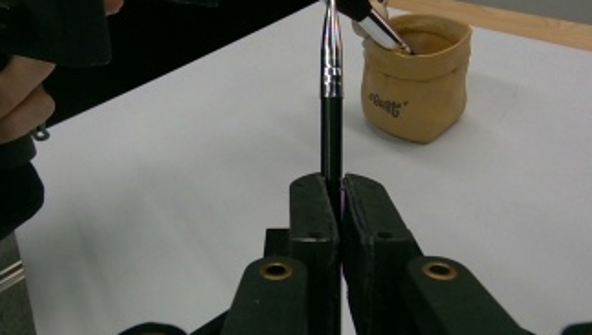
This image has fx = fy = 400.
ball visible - NO.
camera depth of the spot at (11, 97) - 7.8 inches.
the brush handle located at (332, 134) depth from viewpoint - 3.5 inches.
